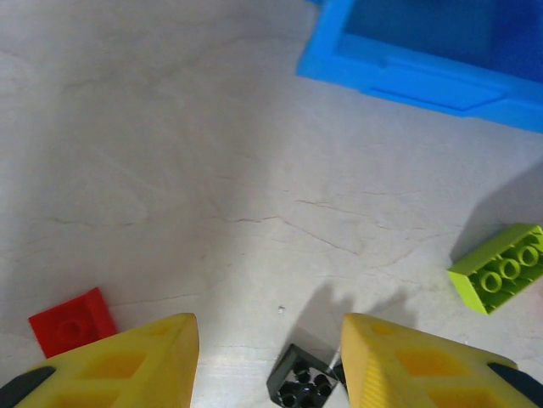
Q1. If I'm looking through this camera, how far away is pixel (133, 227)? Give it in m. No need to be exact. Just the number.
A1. 0.21

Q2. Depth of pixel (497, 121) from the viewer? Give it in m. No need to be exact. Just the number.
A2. 0.22

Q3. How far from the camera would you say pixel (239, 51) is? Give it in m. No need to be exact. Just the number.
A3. 0.21

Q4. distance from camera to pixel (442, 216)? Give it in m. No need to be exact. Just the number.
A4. 0.23

